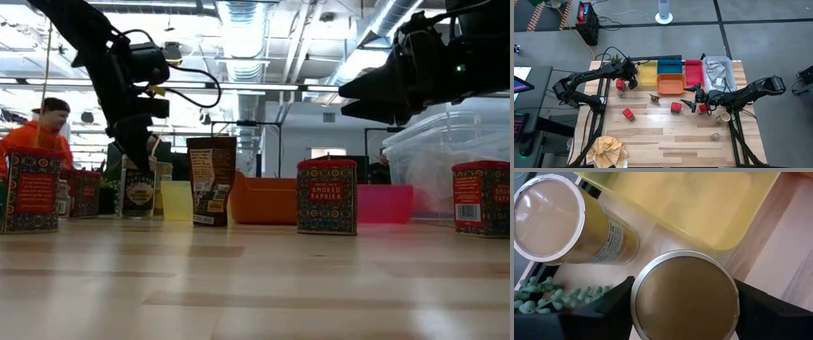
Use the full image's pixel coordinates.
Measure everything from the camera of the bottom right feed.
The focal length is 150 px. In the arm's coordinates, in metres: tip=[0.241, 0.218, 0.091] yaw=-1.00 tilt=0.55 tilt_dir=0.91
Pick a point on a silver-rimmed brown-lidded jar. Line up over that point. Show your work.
Silver-rimmed brown-lidded jar: pixel (684, 295)
Where the gripper would land: (678, 284)
Gap right in the image ~ 0.007 m
Gap up in the image ~ -0.006 m
Image right, in the arm's axes = (cos(yaw), sin(yaw)) = (cos(-1.00), sin(-1.00)) = (0.540, -0.841)
Image up, in the arm's axes = (-sin(yaw), cos(yaw)) = (0.841, 0.540)
Move = gap right * image right + gap up * image up = 0.007 * (0.540, -0.841) + (-0.006) * (0.841, 0.540) = (-0.001, -0.009) m
Target = tip + move = (0.241, 0.218) + (-0.001, -0.009) = (0.240, 0.209) m
Distance to move = sqrt((-0.001)**2 + (-0.009)**2) = 0.009 m
Lined up before moving (within 0.02 m)? 0.009 < 0.02, so yes
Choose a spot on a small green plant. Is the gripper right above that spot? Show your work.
Small green plant: pixel (557, 295)
Where the gripper would land: (678, 284)
Gap right in the image ~ -0.137 m
Gap up in the image ~ -0.013 m
Image right, in the arm's axes = (cos(yaw), sin(yaw)) = (cos(-1.00), sin(-1.00)) = (0.540, -0.841)
Image up, in the arm's axes = (-sin(yaw), cos(yaw)) = (0.841, 0.540)
Move = gap right * image right + gap up * image up = -0.137 * (0.540, -0.841) + (-0.013) * (0.841, 0.540) = (-0.085, 0.108) m
Target = tip + move = (0.241, 0.218) + (-0.085, 0.108) = (0.156, 0.326) m
Distance to move = sqrt((-0.085)**2 + 0.108**2) = 0.137 m
Lined up (within 0.02 m)? 0.137 >= 0.02, so no
